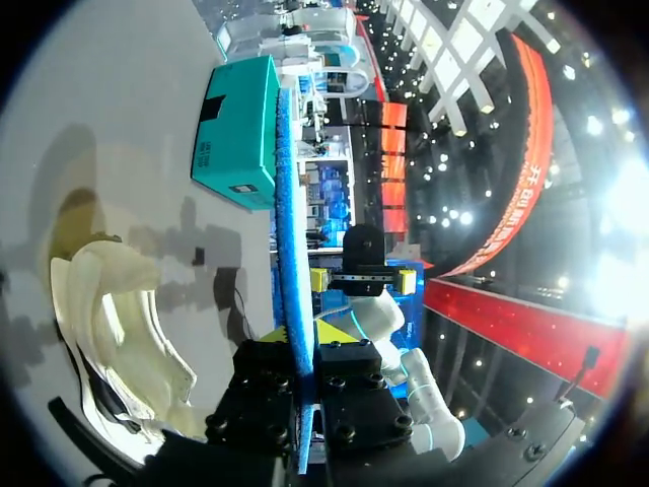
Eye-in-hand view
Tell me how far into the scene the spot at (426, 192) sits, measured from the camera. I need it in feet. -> 17.9
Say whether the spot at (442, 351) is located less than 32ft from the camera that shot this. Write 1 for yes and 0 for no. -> 1
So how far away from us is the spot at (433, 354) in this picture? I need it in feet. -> 16.2
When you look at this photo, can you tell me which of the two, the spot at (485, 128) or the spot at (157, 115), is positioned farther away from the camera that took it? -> spot at (485, 128)
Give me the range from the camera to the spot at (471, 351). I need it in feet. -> 11.9
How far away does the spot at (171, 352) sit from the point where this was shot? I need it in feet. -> 0.5
